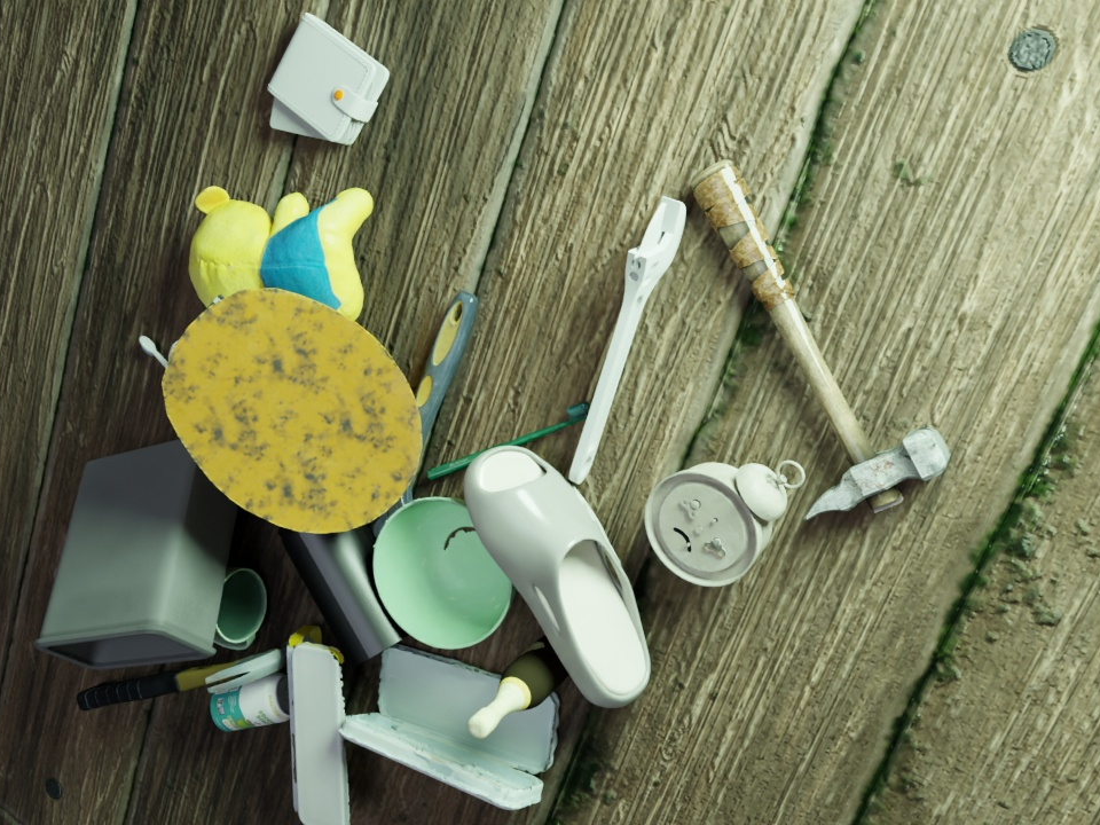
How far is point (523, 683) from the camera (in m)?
0.942
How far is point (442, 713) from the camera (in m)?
1.019
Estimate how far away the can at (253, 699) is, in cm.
120.0
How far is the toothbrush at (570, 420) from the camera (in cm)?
102.9
